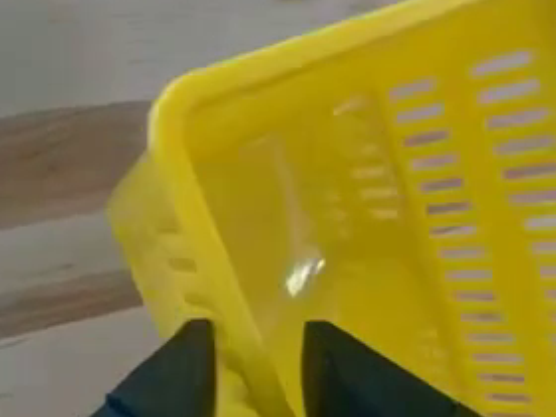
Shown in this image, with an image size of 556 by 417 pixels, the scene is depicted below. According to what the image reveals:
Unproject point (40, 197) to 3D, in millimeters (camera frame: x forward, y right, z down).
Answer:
(257, -98, -5)

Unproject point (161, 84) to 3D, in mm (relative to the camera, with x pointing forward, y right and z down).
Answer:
(280, -51, -54)

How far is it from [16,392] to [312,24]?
0.216 meters

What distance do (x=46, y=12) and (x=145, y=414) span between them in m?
0.224

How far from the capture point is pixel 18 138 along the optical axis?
0.250m

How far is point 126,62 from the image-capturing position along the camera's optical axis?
27.1 cm

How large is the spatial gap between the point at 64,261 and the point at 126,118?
0.066 metres

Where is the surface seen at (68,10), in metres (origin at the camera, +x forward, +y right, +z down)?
(0.257, -0.085, -0.080)

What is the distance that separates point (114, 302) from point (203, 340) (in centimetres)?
19.3

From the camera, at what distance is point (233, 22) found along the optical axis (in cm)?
29.6

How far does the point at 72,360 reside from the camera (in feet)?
0.880

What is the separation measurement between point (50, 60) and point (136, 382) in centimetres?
20.9

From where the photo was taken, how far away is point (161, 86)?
281mm

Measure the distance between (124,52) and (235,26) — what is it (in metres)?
0.055

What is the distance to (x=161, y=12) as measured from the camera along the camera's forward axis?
0.278 meters

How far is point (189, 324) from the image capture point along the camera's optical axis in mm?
99

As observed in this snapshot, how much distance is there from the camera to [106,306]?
0.274m

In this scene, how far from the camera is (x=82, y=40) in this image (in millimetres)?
261
